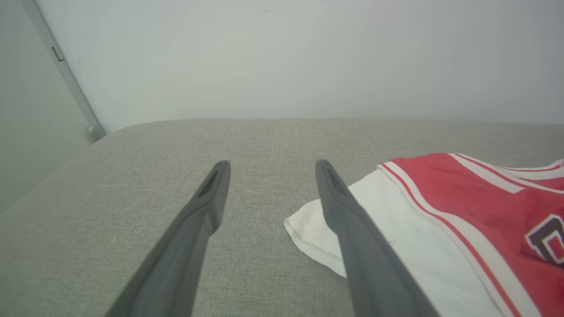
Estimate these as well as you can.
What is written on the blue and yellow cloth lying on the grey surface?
The cloth isn't blue and yellow; it is red and white, and I can't see any readable writing on it.

By what amount is point (81, 54) deeper than point (170, 169)? (Unit: meters) Format: JSON
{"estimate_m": 0.271}

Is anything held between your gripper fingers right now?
No, your question finds my gripper open and empty, with nothing held between its fingers.

For this photo, is the spot at (286, 57) or point (290, 251) closer to the camera? Format: JSON
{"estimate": "point (290, 251)"}

What is the depth value of the spot at (66, 75)? (Unit: meters) Format: JSON
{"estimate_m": 0.550}

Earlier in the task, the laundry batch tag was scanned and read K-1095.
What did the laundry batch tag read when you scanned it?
The laundry batch tag read K-1095.

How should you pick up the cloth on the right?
Pinch a loose edge and lift gently.

